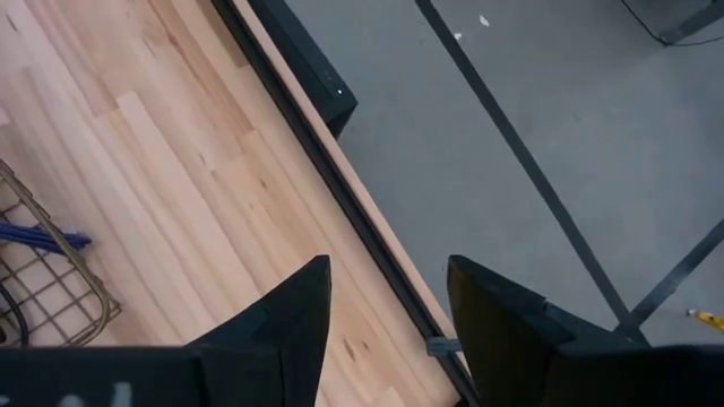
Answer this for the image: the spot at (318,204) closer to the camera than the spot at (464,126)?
Yes
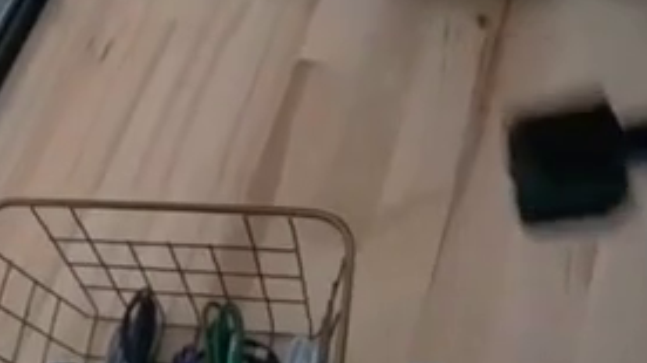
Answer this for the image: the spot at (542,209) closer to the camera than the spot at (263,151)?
Yes
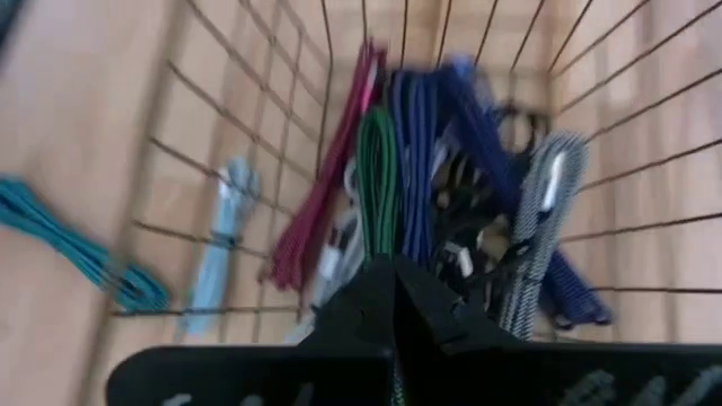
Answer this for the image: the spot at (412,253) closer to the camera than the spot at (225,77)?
Yes
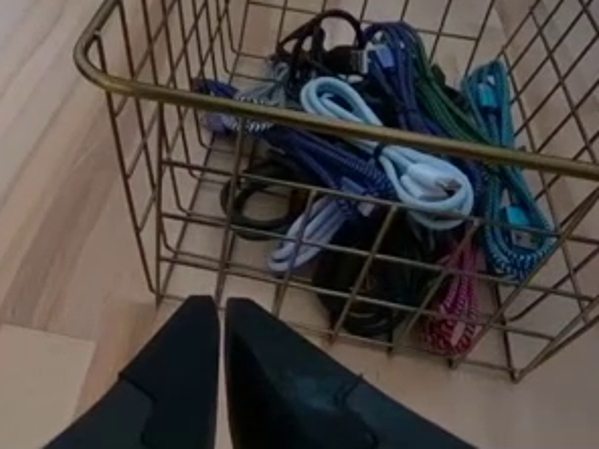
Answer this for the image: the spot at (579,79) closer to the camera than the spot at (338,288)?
No
